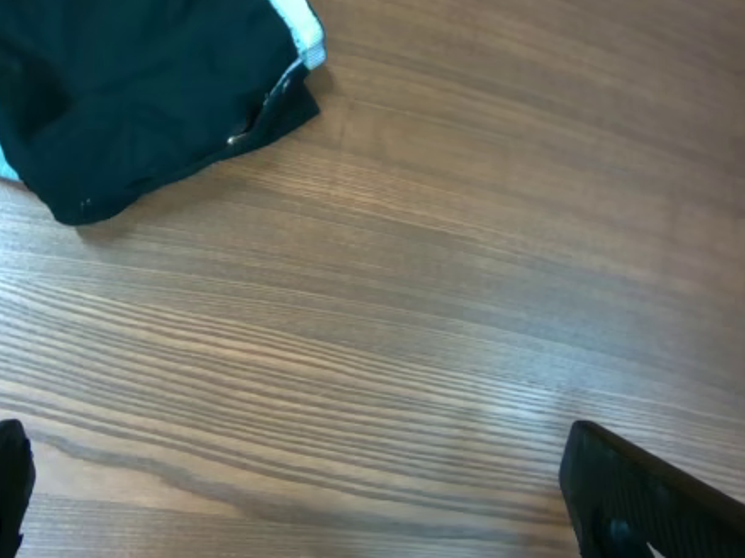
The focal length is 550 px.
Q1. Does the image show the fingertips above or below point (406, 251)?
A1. In the image, the fingertips are below point (406, 251).

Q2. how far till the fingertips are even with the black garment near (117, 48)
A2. It's 34.9 cm.

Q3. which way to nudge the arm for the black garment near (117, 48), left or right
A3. Confirmed: left.

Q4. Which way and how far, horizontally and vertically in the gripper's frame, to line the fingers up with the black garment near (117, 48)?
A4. Shift 13.2 cm to the left and 3.2 cm up.

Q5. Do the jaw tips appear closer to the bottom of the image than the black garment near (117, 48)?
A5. Yes.

